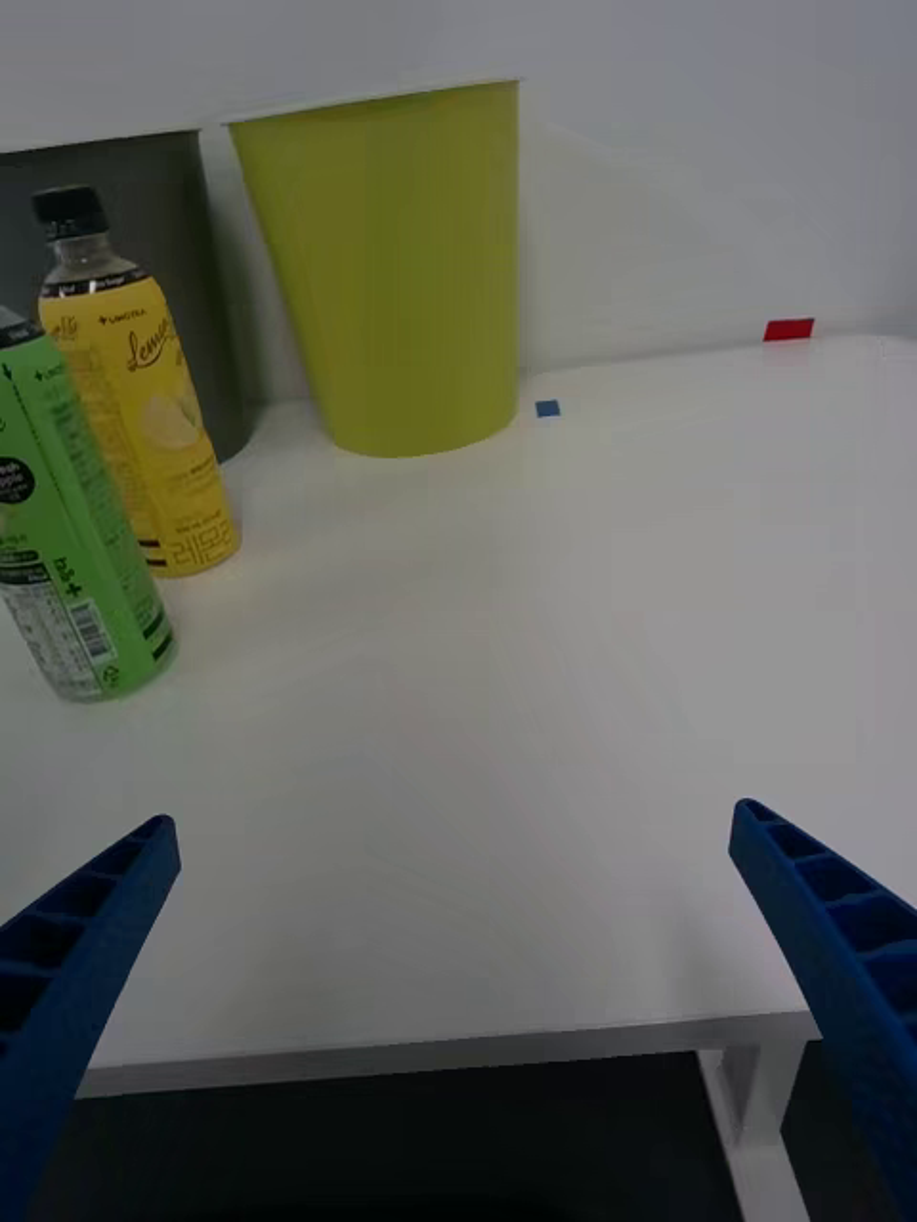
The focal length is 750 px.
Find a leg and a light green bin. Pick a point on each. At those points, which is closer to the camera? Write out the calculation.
Leg: pixel (755, 1108), depth ≈ 88.5 cm
Light green bin: pixel (402, 270), depth ≈ 48.9 cm
Comparison: 48.9 < 88.5
Answer: light green bin
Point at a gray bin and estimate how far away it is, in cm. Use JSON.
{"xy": [214, 316], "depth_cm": 56.9}
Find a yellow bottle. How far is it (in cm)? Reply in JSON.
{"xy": [140, 430], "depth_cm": 40.1}
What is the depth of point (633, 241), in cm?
65.2
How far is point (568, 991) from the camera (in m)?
0.219
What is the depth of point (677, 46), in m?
0.572
